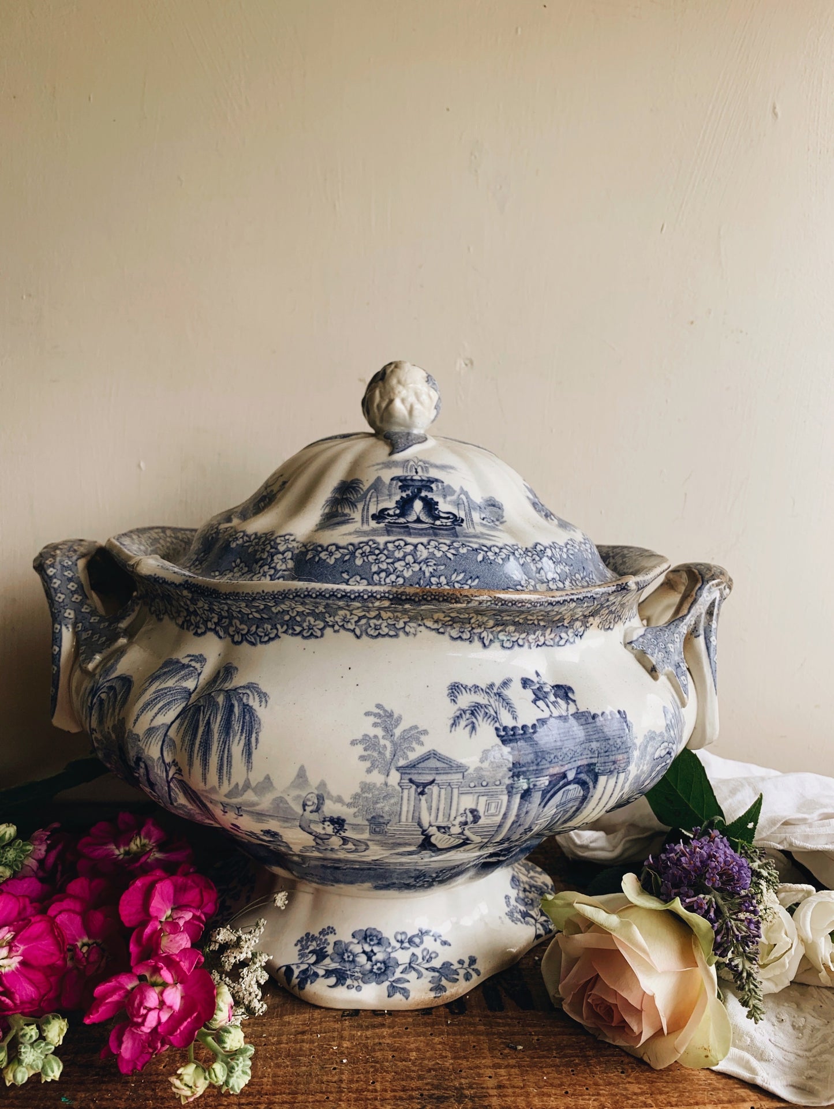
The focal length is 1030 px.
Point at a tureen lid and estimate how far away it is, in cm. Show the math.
Location: (398, 512)
Endpoints: (212, 518), (588, 538)
Size in pixels = √((588 - 212)² + (538 - 518)²) = 377 px
Actual size ≈ 18.1 cm
Depth = focal length × actual size / size in pixels = 1030 × 18.1 / 377 = 49.5 cm
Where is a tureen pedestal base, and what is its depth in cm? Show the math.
Location: (398, 937)
Endpoints: (265, 951), (549, 922)
Size in pixels = √((549 - 265)² + (951 - 922)²) = 285 px
Actual size ≈ 14.3 cm
Depth = focal length × actual size / size in pixels = 1030 × 14.3 / 285 = 51.7 cm
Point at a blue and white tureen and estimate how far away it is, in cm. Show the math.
Location: (385, 695)
Endpoints: (58, 644), (706, 739)
Size in pixels = √((706 - 58)² + (739 - 644)²) = 655 px
Actual size ≈ 30.0 cm
Depth = focal length × actual size / size in pixels = 1030 × 30.0 / 655 = 47.2 cm
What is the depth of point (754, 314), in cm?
70.6
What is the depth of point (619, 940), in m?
0.459
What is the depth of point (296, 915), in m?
0.524
